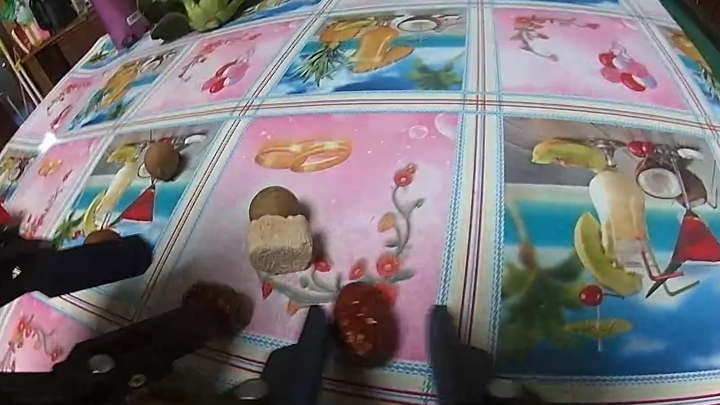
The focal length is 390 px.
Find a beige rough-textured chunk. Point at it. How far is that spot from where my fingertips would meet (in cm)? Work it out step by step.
Where the fingertips would meet: at (380, 322), depth ≈ 12.9 cm
Beige rough-textured chunk: at (280, 243), depth ≈ 13.8 cm
Forward = object depth - fingertip depth = 13.8 - 12.9 = 0.9 cm
Right of the fingertips ≈ -3.7 cm
Down from the fingertips ≈ -2.7 cm
Distance = √(forward² + right² + down²) = √(0.9² + (-3.7)² + (-2.7)²) = 4.7 cm
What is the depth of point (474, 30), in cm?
24.8
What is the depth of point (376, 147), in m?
0.188
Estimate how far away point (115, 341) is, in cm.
8.7
